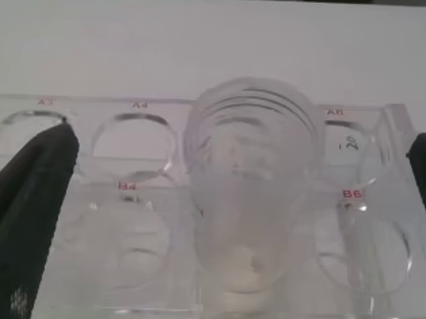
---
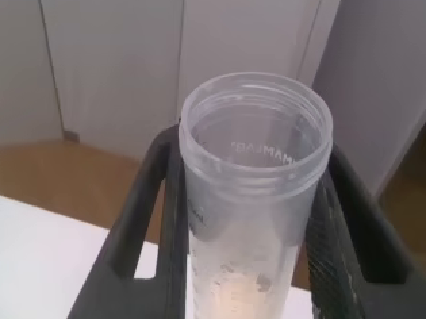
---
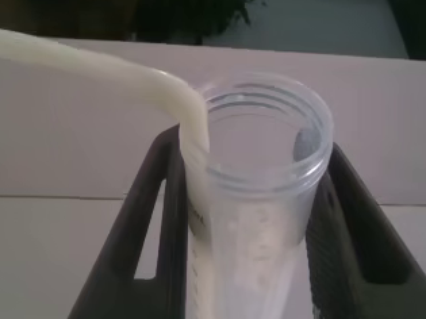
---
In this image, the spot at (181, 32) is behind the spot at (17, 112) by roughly 2.535 metres.
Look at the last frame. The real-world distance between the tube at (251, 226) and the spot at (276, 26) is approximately 3.980 metres.
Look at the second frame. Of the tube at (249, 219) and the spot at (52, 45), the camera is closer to the tube at (249, 219).
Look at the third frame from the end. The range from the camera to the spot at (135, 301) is 0.177 metres.
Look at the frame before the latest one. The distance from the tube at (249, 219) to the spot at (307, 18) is 0.673 metres.
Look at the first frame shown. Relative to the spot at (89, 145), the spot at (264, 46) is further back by 0.133 metres.
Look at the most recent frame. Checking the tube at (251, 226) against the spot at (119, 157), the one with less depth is the tube at (251, 226).
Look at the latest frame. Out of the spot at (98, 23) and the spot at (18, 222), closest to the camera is the spot at (18, 222).
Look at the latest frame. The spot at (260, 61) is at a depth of 1.168 metres.
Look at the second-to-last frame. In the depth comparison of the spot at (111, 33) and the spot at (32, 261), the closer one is the spot at (32, 261).
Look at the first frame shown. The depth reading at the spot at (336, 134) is 0.163 metres.
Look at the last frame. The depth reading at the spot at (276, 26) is 3.865 metres.
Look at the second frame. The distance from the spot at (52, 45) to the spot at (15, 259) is 0.981 metres.
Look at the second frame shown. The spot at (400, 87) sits 0.903 metres from the camera.
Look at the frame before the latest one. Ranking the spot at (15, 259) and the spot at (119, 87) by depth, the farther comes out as the spot at (119, 87).
